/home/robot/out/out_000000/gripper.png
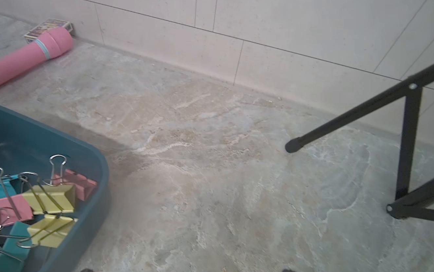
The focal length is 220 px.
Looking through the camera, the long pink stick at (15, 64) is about 38.9 centimeters away.
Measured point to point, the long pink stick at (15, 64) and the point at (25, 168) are 23.2 centimeters apart.
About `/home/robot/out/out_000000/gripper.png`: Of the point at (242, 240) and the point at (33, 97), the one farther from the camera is the point at (33, 97).
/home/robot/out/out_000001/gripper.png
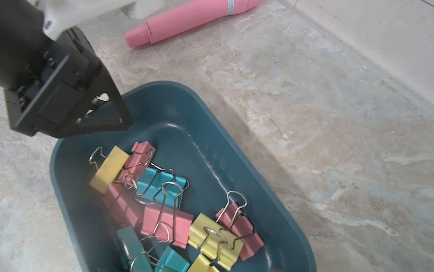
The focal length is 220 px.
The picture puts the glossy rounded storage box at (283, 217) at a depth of 19.0 centimeters.
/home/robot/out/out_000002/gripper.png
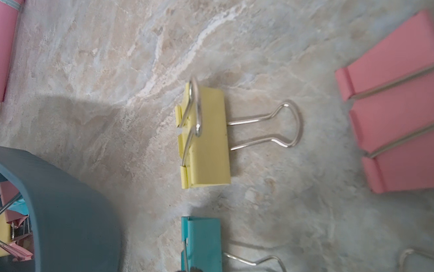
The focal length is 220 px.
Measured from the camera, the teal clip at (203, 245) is 11.3 centimeters away.
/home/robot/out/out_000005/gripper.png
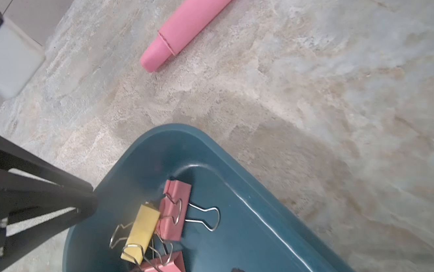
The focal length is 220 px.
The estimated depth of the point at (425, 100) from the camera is 18.8 centimeters.
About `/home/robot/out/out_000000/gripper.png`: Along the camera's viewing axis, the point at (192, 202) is 29.0 centimeters out.
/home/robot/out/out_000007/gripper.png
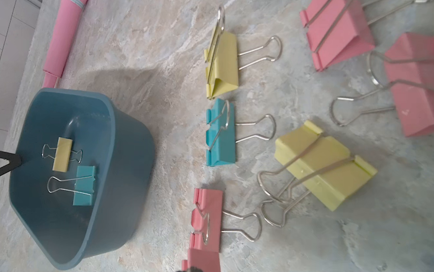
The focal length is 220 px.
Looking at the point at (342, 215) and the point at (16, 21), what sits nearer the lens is the point at (342, 215).
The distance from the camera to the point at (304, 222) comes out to 15.9 centimeters.
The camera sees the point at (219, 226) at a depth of 18.2 centimeters.
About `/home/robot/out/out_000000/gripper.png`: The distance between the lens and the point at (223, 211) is 28.9 centimeters.
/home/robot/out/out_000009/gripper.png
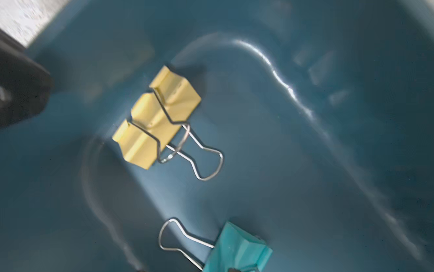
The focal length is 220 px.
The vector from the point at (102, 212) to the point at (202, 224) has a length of 6.3 centimeters.
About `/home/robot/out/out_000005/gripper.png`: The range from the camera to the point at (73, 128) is 30.0 centimeters.
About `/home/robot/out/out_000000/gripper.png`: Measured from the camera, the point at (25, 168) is 28.2 centimeters away.
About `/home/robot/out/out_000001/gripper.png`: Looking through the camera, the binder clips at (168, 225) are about 22.7 centimeters away.
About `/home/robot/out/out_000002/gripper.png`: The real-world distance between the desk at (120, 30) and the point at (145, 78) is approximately 5.9 centimeters.
